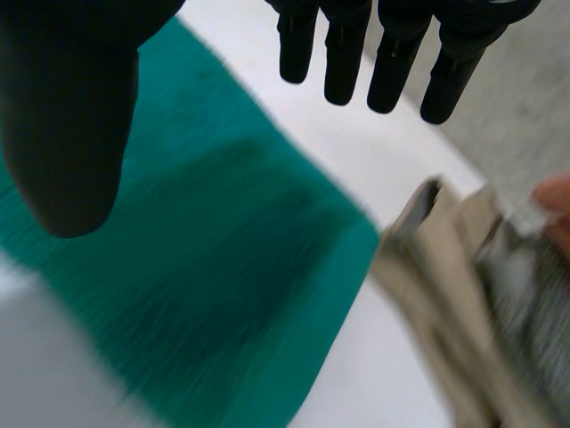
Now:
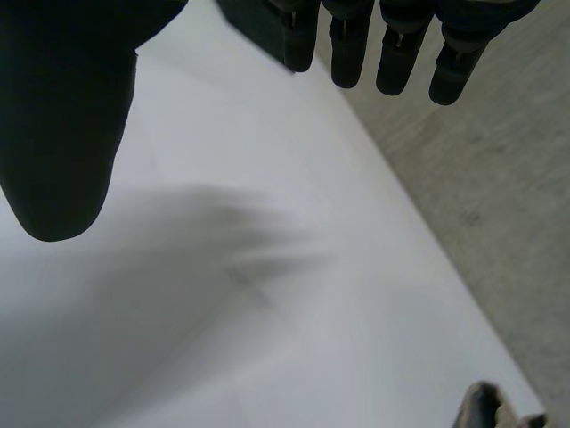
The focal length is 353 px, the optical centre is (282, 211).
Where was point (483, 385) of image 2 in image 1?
[429, 182]
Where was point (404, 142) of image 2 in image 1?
out of view
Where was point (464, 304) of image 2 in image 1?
[414, 124]
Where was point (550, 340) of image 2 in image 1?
[502, 136]
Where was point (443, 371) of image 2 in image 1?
[388, 177]
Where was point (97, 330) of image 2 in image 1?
out of view
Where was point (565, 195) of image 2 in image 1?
out of view
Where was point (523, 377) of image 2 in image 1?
[481, 179]
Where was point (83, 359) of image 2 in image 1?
out of view
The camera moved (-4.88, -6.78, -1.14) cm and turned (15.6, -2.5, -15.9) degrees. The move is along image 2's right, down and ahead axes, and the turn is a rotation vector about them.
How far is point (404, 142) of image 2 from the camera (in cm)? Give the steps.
Match in image 1: out of view, so can't triangulate
Depth ~ 67.7 cm
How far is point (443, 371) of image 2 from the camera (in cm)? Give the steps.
Match in image 1: (388, 177)
Lens distortion: small
With the camera's turn undone = (388, 177) rotated by (-15.6, 2.5, 15.9) degrees = (399, 307)
Disparity in y = 307 - 371 = -64 px
Pixels from centre = 307 - 211 = 96 px
Depth = (focal length * move down - pixels from centre * move ahead) / disparity = (353 * (-6.78) - 96 * (-1.14)) / (-64) = (-2393.34 - (-109.44)) / (-64) = -2283.9 / (-64) = 35.7 cm
